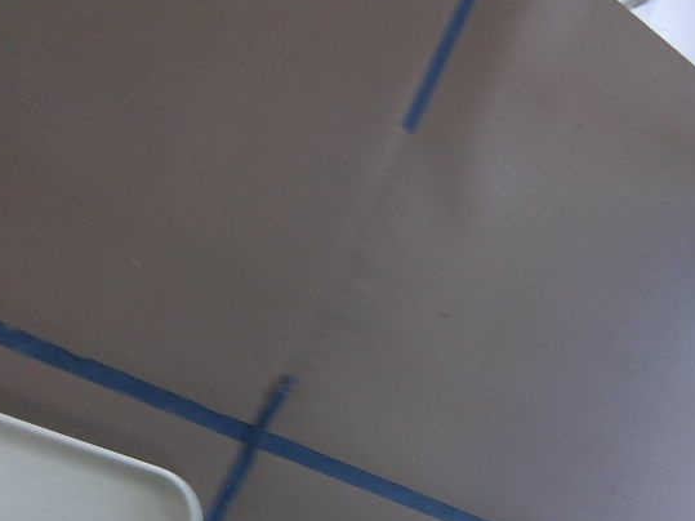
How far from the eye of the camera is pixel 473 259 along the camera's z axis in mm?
383

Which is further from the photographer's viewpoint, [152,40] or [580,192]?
[580,192]

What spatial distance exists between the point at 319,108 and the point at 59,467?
9.20 inches

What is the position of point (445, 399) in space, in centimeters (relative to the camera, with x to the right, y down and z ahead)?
(6.0, 8.5, 36.3)

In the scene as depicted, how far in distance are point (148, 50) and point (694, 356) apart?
429 millimetres

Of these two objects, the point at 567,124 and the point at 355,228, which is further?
the point at 567,124

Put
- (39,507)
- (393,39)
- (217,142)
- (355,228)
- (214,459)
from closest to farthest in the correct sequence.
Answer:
1. (39,507)
2. (214,459)
3. (217,142)
4. (355,228)
5. (393,39)

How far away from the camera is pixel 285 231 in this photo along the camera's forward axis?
34.2cm

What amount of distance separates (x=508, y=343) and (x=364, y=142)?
0.16 metres

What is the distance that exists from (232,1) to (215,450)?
24.9cm

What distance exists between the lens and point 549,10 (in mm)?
433

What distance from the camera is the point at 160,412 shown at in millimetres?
305

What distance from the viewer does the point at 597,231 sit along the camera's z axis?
42.4cm

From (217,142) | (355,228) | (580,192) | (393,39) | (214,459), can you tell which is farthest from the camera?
(580,192)

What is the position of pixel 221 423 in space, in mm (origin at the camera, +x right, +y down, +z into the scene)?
(-66, 86, 315)

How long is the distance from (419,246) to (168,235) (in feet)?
0.49

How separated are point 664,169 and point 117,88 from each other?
0.39m

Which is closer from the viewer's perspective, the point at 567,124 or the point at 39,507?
the point at 39,507

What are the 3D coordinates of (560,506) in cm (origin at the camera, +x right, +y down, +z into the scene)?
(14.0, 16.2, 38.4)

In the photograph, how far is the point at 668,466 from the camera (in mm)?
421

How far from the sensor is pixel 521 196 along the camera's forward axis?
40.4 centimetres

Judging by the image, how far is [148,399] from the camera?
0.998ft

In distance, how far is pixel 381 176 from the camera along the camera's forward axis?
36.8 centimetres
